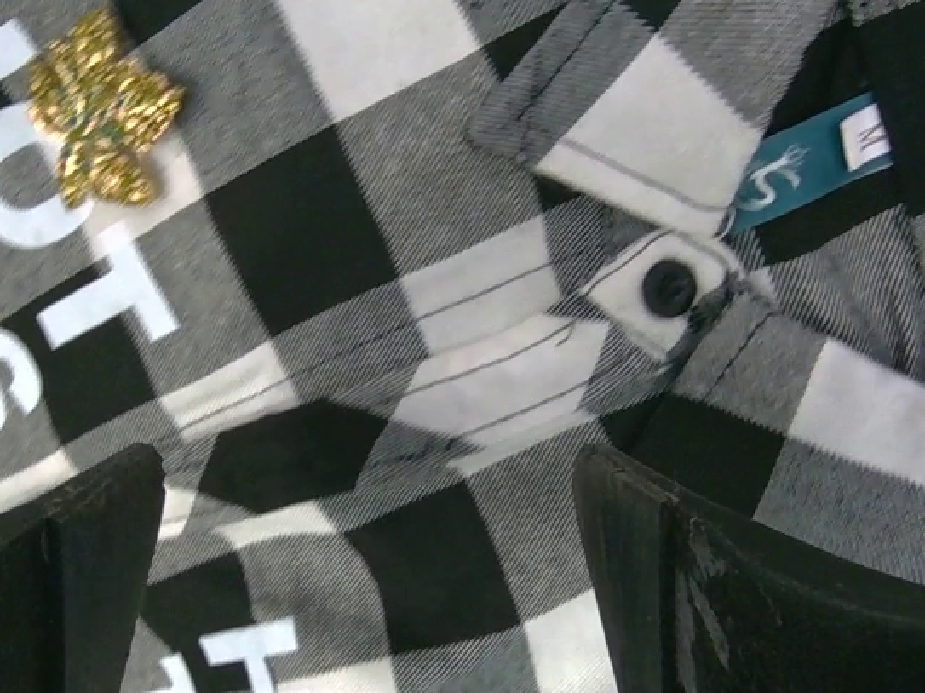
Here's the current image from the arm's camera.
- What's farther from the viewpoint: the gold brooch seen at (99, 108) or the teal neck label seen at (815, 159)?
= gold brooch
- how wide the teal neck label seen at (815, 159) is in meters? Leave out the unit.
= 0.016
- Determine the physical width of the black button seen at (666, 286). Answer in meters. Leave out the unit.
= 0.011
